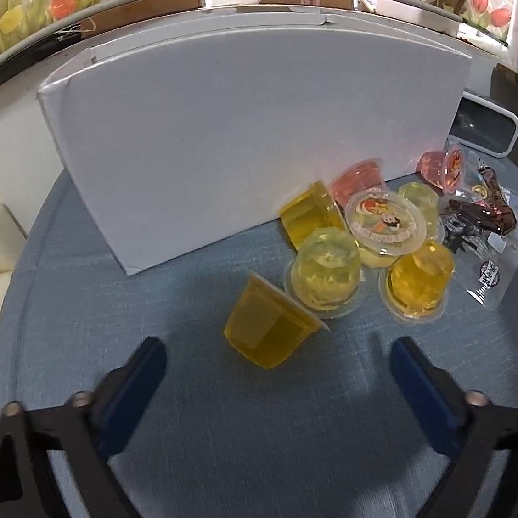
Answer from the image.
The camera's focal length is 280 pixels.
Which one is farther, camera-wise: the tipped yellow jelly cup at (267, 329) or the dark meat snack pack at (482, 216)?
the dark meat snack pack
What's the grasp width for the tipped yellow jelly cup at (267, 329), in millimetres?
about 33 mm
